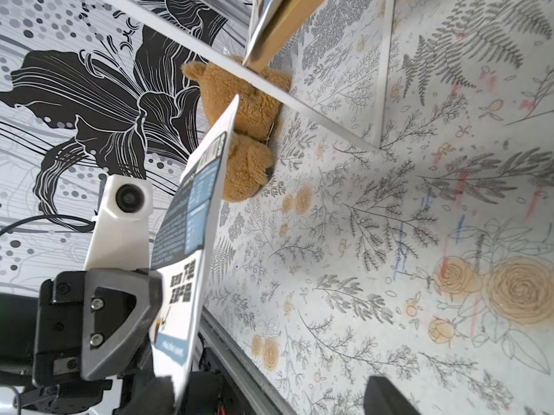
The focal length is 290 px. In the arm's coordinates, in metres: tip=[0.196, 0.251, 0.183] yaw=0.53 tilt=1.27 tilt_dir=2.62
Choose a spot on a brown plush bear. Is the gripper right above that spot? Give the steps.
Brown plush bear: pixel (251, 155)
Spot straight below the gripper: (511, 399)
Gap right in the picture ~ -0.236 m
Gap up in the picture ~ 0.333 m
Picture right, in the arm's axes = (cos(yaw), sin(yaw)) = (cos(0.53), sin(0.53)) = (0.863, 0.506)
Picture up, in the arm's axes = (-sin(yaw), cos(yaw)) = (-0.506, 0.863)
Move = gap right * picture right + gap up * picture up = -0.236 * (0.863, 0.506) + 0.333 * (-0.506, 0.863) = (-0.372, 0.168) m
Target = tip + move = (0.196, 0.251) + (-0.372, 0.168) = (-0.176, 0.419) m
Distance to move = sqrt((-0.372)**2 + 0.168**2) = 0.408 m
Lined up (within 0.02 m)? 0.408 >= 0.02, so no
